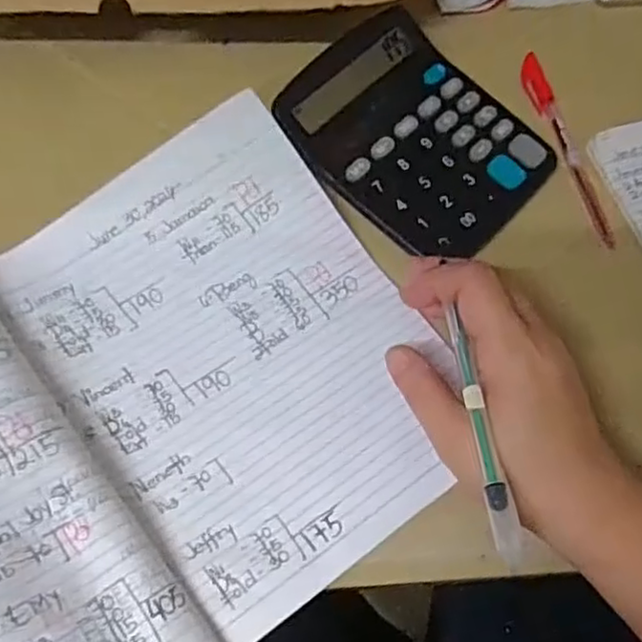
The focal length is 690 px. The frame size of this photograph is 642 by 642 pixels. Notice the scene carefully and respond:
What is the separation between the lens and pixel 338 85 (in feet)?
1.39

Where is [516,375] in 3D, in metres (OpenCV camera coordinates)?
(0.085, 0.024, 0.295)

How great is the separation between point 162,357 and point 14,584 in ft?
0.42

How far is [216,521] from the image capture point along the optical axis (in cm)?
34.5

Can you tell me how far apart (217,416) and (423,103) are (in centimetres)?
22.3

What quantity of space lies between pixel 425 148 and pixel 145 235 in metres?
0.17

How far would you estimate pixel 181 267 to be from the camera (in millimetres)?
405

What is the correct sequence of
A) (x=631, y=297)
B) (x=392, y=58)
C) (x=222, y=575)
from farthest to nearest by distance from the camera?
(x=392, y=58), (x=631, y=297), (x=222, y=575)

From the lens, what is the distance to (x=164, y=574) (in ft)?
1.05

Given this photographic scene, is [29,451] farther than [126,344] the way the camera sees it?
No

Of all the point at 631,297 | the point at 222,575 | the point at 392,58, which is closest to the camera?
the point at 222,575

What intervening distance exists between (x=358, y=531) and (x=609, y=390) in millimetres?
158

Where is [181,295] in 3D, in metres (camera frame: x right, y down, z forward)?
(-0.077, -0.013, 0.400)

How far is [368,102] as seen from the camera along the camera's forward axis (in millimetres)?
428

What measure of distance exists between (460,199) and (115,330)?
0.21 m

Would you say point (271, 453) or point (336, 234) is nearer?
point (271, 453)

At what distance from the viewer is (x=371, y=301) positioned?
393 mm

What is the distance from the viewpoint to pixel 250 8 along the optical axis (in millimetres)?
434

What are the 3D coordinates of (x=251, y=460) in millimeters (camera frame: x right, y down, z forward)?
(-35, 72, 360)

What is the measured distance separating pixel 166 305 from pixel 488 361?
0.614 feet

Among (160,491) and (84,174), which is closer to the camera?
(160,491)

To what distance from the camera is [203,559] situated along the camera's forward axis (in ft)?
1.10

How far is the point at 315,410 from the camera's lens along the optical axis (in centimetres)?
37.0
